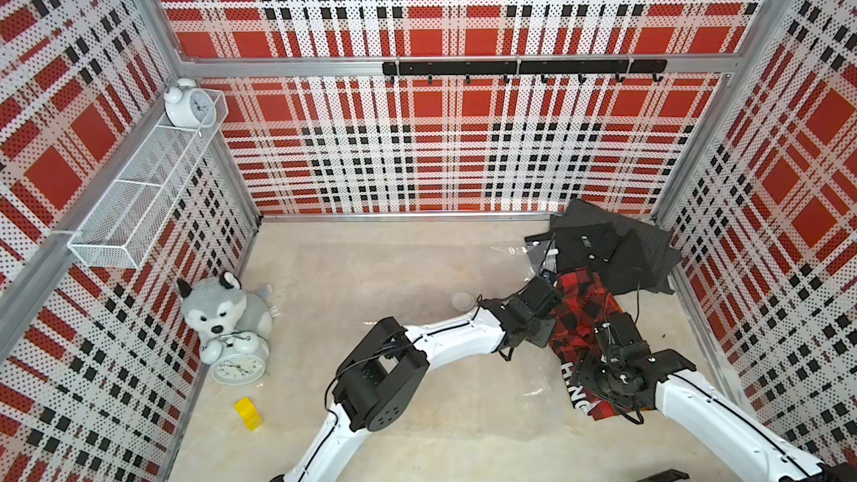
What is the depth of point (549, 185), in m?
1.236
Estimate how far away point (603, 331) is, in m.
0.702
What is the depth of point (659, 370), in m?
0.592
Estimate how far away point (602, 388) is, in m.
0.750
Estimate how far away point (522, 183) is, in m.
1.235
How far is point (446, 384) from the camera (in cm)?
90.9
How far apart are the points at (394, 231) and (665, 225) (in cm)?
79.8
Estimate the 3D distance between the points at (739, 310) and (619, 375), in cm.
51.6
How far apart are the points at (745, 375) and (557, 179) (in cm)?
65.1
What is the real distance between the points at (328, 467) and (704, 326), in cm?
94.4
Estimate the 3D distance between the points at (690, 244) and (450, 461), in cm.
83.8
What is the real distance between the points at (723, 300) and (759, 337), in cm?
13.2
